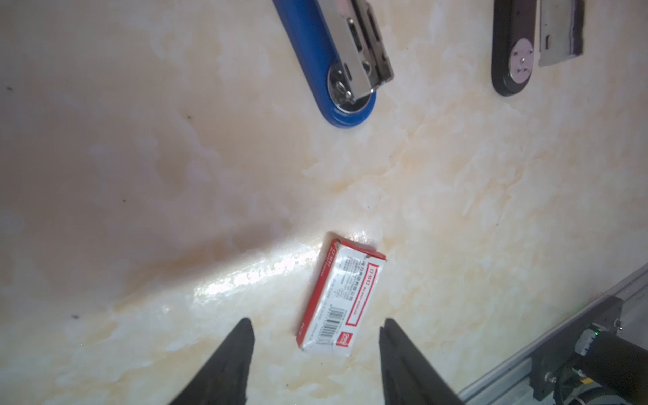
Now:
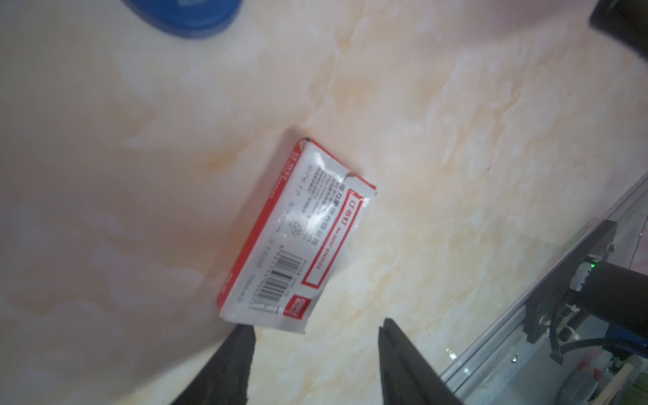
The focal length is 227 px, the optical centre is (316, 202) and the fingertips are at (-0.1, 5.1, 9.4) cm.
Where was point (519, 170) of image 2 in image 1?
[522, 231]
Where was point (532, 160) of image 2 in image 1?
[533, 225]
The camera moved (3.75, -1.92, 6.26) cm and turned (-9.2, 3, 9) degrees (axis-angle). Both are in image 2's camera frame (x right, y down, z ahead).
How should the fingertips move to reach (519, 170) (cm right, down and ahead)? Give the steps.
Same point in image 1: (522, 231)
Lens distortion: small
With the camera's turn undone = (522, 231) rotated by (9.2, -3, -9) degrees = (501, 164)
Parallax in x = 501 − 519 = -18 px
Pixels from centre = 501 − 316 = 185 px
Depth = (focal length × move right − pixels from centre × move ahead) / parallax = (227 × 3.75 − 185 × 6.26) / (-18) = (851.25 − 1158.1) / (-18) = -306.85 / (-18) = 17.0 cm
Right of the camera ≈ 15.3 cm
Down from the camera ≈ -2.2 cm
From the fingertips = (right, down, depth) − fingertips = (15.3, -2.2, 17.0) − (-0.1, 5.1, 9.4) = (15.4, -7.3, 7.6) cm
Between the fingers? no
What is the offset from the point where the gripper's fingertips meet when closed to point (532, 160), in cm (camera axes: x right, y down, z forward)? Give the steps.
Same point in image 1: (533, 225)
Lens distortion: small
With the camera's turn undone = (533, 225) rotated by (9.2, -3, -9) degrees = (511, 156)
Parallax in x = 511 − 532 = -21 px
Pixels from centre = 511 − 316 = 195 px
Depth = (focal length × move right − pixels from centre × move ahead) / parallax = (227 × 3.75 − 195 × 6.26) / (-21) = (851.25 − 1220.7) / (-21) = -369.45 / (-21) = 17.6 cm
Right of the camera ≈ 16.8 cm
Down from the camera ≈ -3.0 cm
From the fingertips = (right, down, depth) − fingertips = (16.8, -3.0, 17.6) − (-0.1, 5.1, 9.4) = (16.9, -8.1, 8.2) cm
Between the fingers? no
